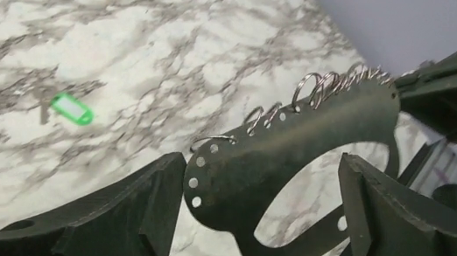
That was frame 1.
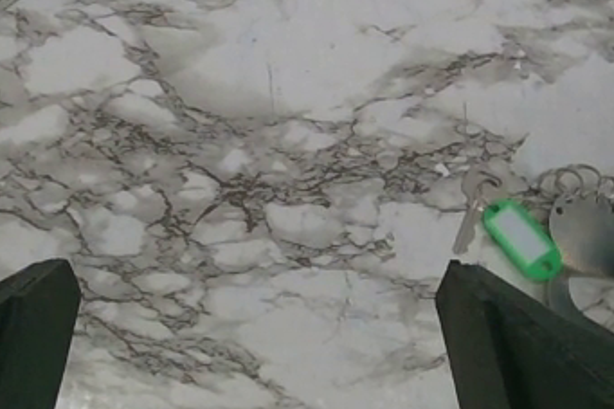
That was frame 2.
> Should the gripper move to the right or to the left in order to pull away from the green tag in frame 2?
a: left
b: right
a: left
